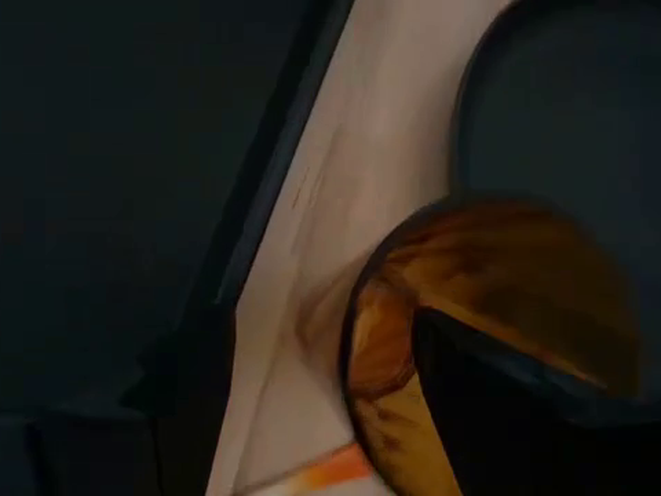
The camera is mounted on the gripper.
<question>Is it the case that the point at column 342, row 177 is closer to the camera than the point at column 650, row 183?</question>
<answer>yes</answer>
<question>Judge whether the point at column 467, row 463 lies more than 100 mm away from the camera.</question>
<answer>no</answer>
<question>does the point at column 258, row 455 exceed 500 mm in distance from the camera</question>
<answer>no</answer>
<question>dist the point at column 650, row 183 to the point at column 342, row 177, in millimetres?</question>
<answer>191 mm</answer>
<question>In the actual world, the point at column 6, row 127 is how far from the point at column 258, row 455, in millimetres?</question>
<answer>197 mm</answer>
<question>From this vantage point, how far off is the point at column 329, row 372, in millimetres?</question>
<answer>227 mm</answer>
